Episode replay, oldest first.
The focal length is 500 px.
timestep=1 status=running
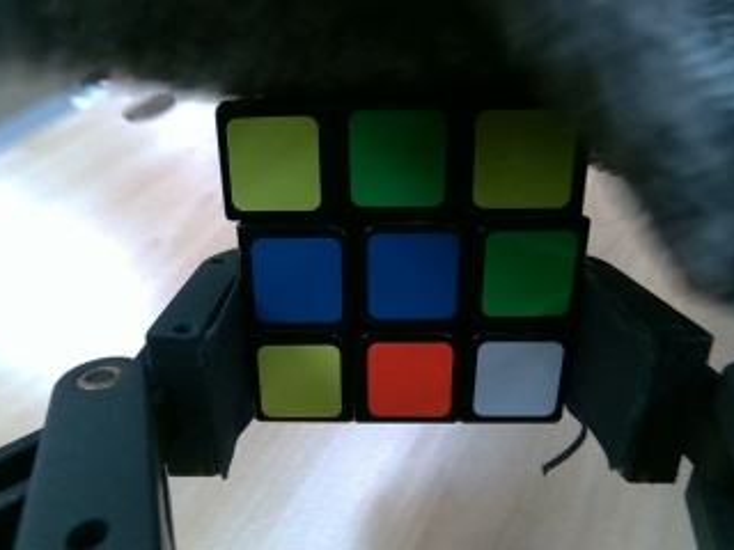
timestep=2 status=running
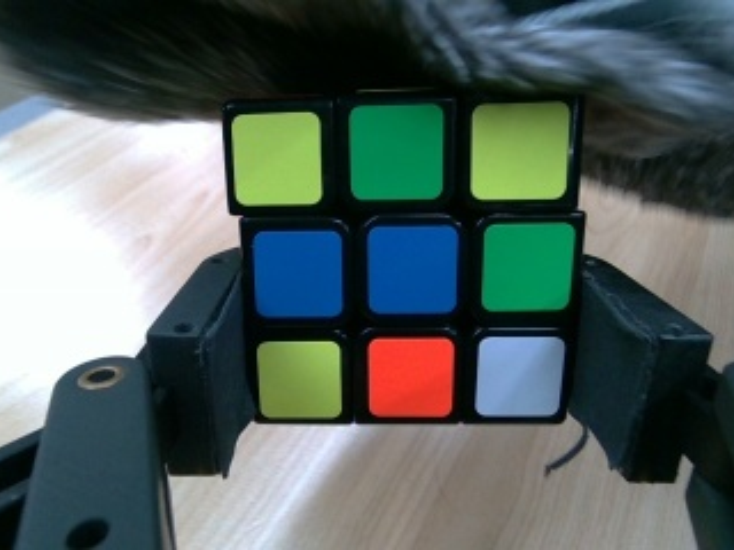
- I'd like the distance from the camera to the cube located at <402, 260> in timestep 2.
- 8.6 cm
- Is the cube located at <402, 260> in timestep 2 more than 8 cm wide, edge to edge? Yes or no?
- No
